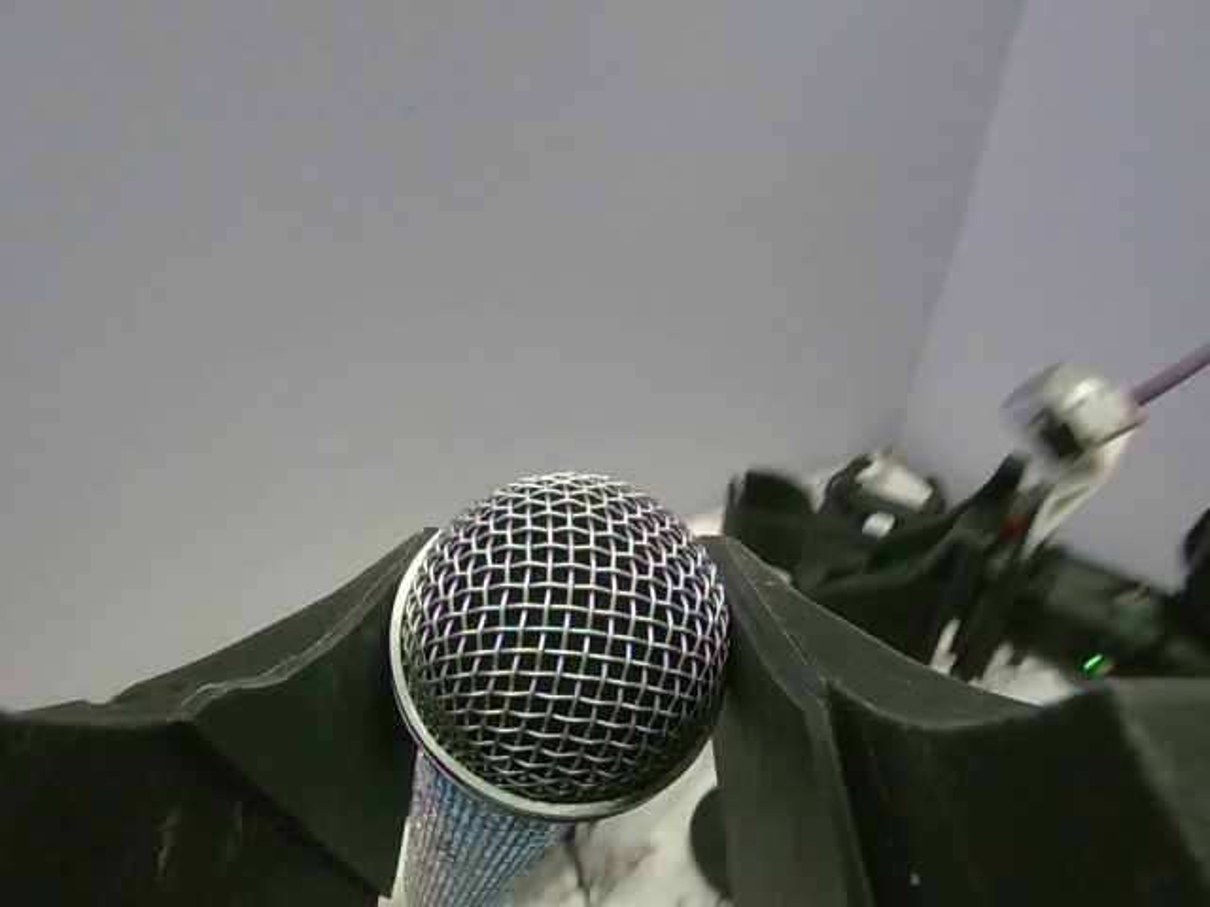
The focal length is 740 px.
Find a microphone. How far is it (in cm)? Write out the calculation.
Location: (560, 622)
Edge pixels: (550, 475), (570, 822)
Size in the image = √((570 - 550)² + (822 - 475)²) = 348 px
Actual size ≈ 5.0 cm
Distance = focal length × actual size / size in the image = 740 × 5.0 / 348 = 10.6 cm
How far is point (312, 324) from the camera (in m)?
0.585
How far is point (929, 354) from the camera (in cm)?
97.0
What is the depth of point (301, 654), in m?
0.086
